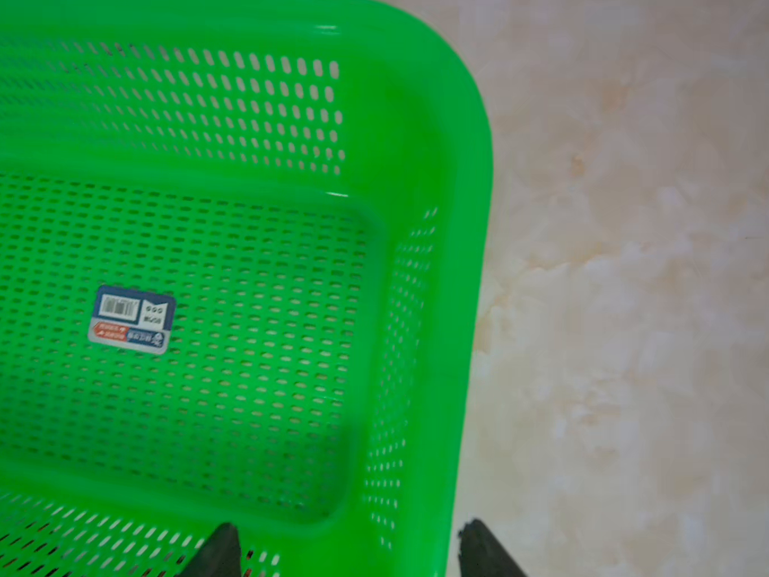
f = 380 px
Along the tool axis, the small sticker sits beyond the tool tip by 16.1 cm.
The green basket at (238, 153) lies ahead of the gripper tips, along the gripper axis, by 18.6 cm.
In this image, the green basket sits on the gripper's left.
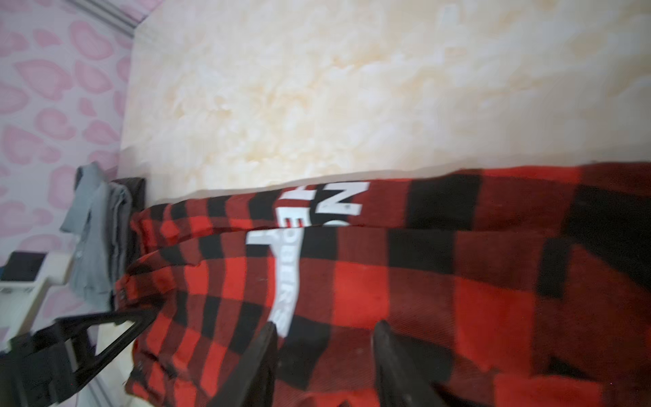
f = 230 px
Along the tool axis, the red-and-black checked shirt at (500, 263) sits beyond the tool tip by 2.2 cm.
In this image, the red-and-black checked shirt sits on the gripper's right.
